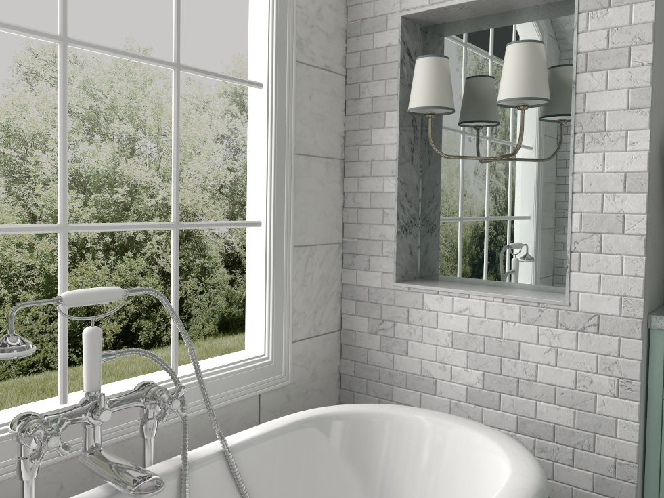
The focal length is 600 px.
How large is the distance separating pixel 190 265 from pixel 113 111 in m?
2.31

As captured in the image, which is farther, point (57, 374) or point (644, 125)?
point (57, 374)

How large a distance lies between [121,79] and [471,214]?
6.14 metres

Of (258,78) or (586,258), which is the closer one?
(586,258)

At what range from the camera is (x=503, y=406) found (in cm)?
222

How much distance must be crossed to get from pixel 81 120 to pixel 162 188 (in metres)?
1.36

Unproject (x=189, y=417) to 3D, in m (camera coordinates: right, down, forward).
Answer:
(-0.48, 0.56, 2.03)

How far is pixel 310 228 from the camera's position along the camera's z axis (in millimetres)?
2466

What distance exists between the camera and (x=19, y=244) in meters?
6.54

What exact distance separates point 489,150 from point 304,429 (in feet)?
4.21

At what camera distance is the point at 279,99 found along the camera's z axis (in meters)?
2.28

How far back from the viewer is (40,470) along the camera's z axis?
1.65 m

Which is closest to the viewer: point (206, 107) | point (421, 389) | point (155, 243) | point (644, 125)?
point (644, 125)

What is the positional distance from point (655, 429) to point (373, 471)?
94cm

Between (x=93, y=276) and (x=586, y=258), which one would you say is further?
(x=93, y=276)

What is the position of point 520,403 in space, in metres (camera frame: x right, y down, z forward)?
(0.68, 0.56, 2.18)

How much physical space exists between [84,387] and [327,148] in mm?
1380

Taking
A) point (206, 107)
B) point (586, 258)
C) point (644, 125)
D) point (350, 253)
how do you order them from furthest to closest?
point (206, 107) > point (350, 253) > point (586, 258) > point (644, 125)

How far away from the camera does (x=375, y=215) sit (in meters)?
2.53

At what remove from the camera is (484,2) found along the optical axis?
7.27 ft

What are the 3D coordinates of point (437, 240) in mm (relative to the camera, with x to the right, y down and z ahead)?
(451, -38, 2556)

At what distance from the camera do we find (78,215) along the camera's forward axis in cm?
704

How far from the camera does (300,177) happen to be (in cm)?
240
